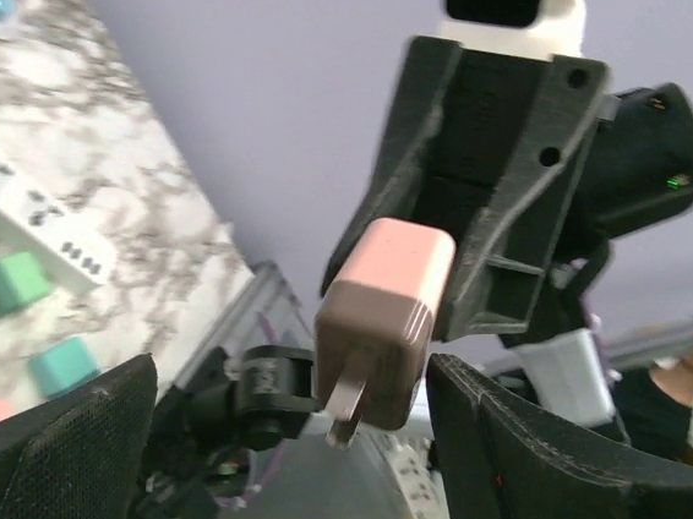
Question: Within the frame, could more equal-width items be lined up side by side to the left of the white power strip @ (x=39, y=225) than to its right?
Answer: no

Question: If the white power strip @ (x=39, y=225) were pushed sideways toward the image's nearest edge, would it go left or right?
Answer: left

